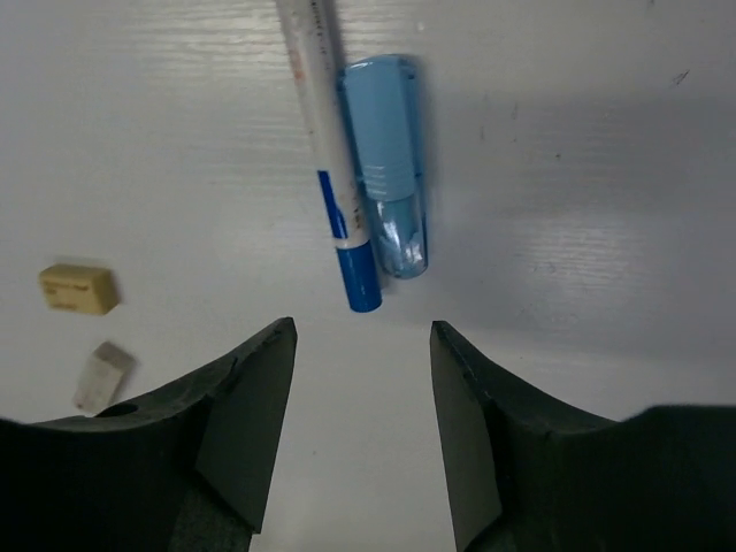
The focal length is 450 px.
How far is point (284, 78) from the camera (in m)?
0.17
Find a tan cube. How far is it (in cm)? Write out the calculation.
Location: (73, 288)
Opposite edges: (42, 286), (117, 292)
Apparent span = √((117 - 42)² + (292 - 286)²) = 75 px
True span ≈ 3.6 cm
Distance from the camera = focal length · true span / apparent span = 450 · 3.6 / 75 = 21.6 cm
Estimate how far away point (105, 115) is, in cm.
18.9
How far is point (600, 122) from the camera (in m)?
0.15
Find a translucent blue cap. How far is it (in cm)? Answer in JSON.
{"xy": [376, 85], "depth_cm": 15.0}
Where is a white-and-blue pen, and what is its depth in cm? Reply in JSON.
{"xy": [323, 121], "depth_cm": 15.9}
